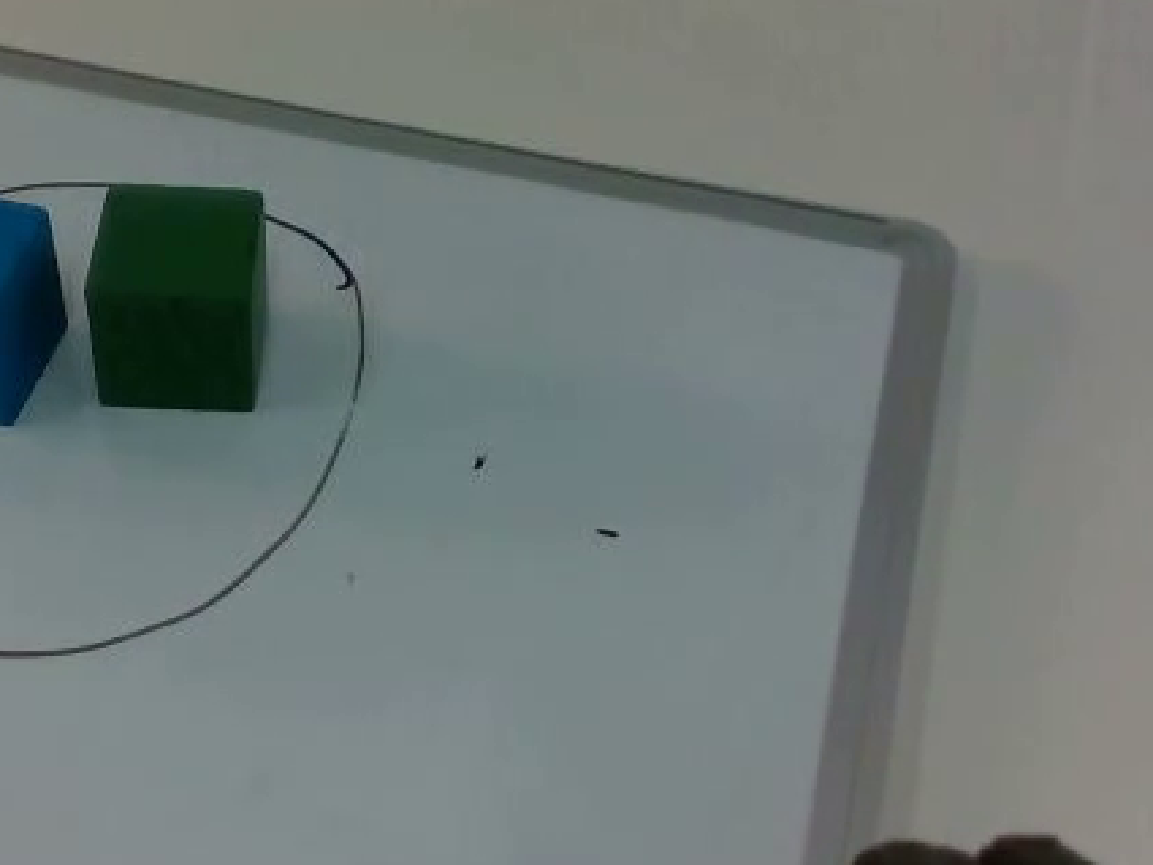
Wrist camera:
The real width of the green cube at pixel (x=180, y=258) is roughly 5.2 cm.
